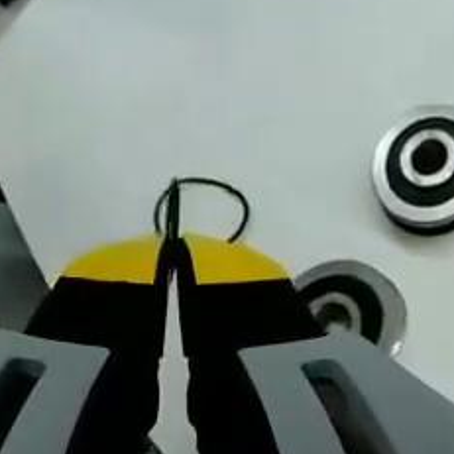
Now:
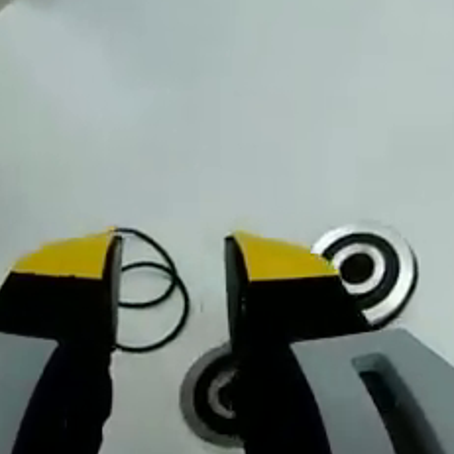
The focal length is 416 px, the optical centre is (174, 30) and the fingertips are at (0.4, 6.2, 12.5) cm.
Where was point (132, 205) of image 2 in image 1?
[191, 154]
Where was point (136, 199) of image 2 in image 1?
[197, 149]
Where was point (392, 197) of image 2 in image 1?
[448, 80]
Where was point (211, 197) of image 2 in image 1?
[267, 126]
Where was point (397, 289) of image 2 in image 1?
out of view
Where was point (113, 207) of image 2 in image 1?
[173, 161]
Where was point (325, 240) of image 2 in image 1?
[388, 137]
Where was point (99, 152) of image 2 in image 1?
[148, 112]
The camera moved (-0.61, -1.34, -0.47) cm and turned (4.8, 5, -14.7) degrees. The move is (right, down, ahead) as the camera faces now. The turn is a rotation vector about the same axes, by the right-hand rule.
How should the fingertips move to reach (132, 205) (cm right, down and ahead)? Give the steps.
In image 1: (191, 154)
Lens distortion: too large to triangulate
Depth by eye ≈ 20.5 cm
Right of the camera ≈ -2.2 cm
Down from the camera ≈ 9.2 cm
Offset = (right, down, depth) - fingertips = (-2.2, 9.2, 20.5) - (0.4, 6.2, 12.5) = (-2.6, 3.0, 8.0) cm
Between the fingers? no
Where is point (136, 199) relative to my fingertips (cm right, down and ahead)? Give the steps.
In image 1: (197, 149)
Lens distortion: too large to triangulate
Depth by eye ≈ 20.7 cm
Right of the camera ≈ -2.0 cm
Down from the camera ≈ 9.0 cm
Offset = (right, down, depth) - fingertips = (-2.0, 9.0, 20.7) - (0.4, 6.2, 12.5) = (-2.4, 2.8, 8.2) cm
Between the fingers? no
